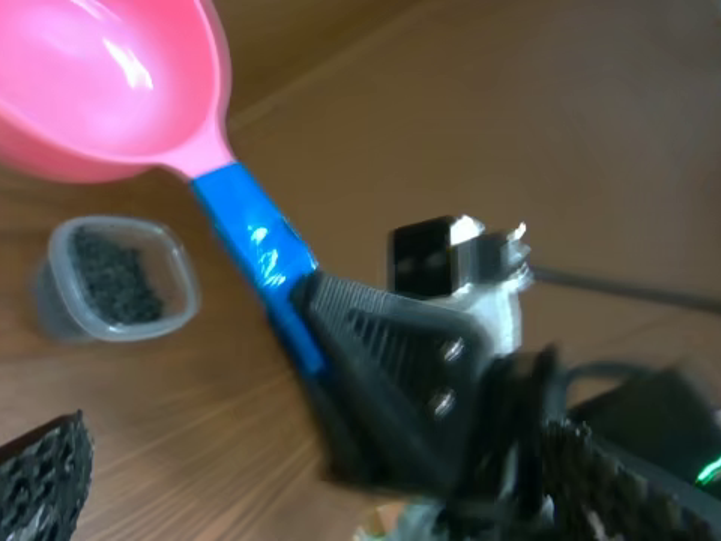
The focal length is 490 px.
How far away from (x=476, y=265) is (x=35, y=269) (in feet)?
1.353

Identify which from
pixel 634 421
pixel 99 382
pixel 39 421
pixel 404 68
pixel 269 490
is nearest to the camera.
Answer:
pixel 634 421

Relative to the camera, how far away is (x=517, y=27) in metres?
0.841

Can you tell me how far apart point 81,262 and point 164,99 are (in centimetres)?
31.3

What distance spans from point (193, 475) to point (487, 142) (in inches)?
27.15

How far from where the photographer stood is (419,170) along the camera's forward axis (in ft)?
2.907

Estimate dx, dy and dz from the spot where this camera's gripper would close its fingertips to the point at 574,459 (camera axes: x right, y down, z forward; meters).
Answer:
(0.047, 0.001, -0.003)

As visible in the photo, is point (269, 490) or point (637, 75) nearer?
point (269, 490)

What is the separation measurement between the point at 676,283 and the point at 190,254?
75.4 cm

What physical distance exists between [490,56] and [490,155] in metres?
0.170

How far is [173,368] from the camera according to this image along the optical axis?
1.803 feet

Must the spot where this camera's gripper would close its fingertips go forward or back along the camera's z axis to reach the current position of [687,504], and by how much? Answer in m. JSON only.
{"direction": "back", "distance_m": 0.029}

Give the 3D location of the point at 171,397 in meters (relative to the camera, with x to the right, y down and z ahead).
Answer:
(-0.211, 0.142, 0.528)

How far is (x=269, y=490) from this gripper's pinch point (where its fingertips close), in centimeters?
59.1

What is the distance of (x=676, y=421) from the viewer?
0.210 metres

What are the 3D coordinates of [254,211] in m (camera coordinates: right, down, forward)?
(-0.033, -0.018, 0.147)

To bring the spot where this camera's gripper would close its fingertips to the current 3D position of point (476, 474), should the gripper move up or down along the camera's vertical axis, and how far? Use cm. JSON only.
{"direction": "down", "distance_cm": 3.3}

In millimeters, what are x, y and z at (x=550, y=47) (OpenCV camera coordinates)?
(315, -372, 831)

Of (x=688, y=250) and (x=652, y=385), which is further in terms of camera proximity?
(x=688, y=250)

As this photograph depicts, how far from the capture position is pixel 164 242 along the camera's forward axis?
520 mm

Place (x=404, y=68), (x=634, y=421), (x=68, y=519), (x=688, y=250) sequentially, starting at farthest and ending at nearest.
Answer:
1. (x=404, y=68)
2. (x=688, y=250)
3. (x=634, y=421)
4. (x=68, y=519)

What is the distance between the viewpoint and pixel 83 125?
0.130 meters

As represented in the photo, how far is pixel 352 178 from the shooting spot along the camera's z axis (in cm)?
91.5

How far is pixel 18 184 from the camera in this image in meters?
0.455

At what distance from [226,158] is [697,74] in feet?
2.938

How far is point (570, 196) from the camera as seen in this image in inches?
32.76

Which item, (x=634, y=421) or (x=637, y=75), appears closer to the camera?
(x=634, y=421)
